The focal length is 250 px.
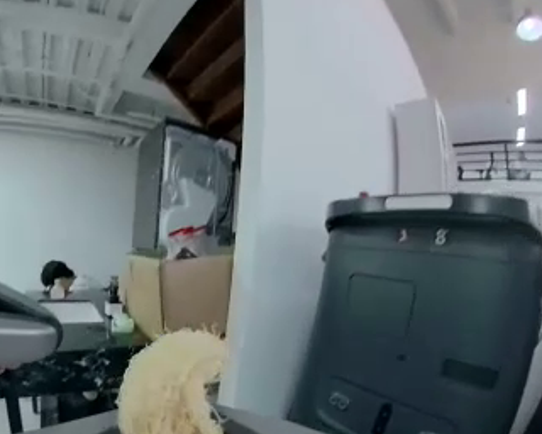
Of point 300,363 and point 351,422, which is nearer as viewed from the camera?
point 351,422

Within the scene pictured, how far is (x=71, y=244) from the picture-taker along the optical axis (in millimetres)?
2449

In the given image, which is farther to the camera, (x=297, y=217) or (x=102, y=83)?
(x=102, y=83)

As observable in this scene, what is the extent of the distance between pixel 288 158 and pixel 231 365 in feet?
2.302

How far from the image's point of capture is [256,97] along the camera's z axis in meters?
0.859

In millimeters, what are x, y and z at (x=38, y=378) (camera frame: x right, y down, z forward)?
(-630, 432, 414)

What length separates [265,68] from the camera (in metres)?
0.853

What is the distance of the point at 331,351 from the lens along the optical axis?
2.023 feet

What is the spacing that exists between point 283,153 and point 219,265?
0.416 m

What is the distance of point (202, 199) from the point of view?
1.650 m

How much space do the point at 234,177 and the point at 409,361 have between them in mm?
1591

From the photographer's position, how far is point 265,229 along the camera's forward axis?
2.600 feet

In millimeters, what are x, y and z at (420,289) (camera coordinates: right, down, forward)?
(320, 132, 524)

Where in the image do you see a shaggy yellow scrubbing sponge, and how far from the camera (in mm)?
[173, 419], 59 mm

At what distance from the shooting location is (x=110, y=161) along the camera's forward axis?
2938mm

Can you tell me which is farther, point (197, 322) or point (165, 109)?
point (165, 109)

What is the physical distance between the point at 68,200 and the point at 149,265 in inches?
106.99

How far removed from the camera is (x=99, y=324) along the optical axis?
75.7cm
